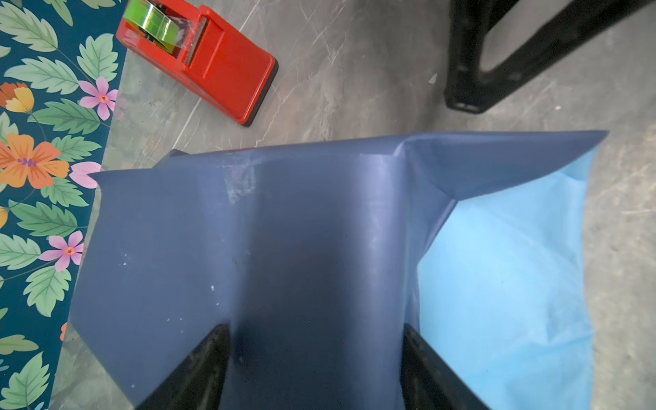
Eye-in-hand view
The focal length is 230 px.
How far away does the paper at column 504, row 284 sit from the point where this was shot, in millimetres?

111 millimetres from the camera.

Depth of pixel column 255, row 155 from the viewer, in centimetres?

About 9.6 centimetres from the camera.

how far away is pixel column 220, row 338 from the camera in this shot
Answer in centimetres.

About 8.6 centimetres from the camera.

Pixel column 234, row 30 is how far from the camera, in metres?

That's 0.168 metres.

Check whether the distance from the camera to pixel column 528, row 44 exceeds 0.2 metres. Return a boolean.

False

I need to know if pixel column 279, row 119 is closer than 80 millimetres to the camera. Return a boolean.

False

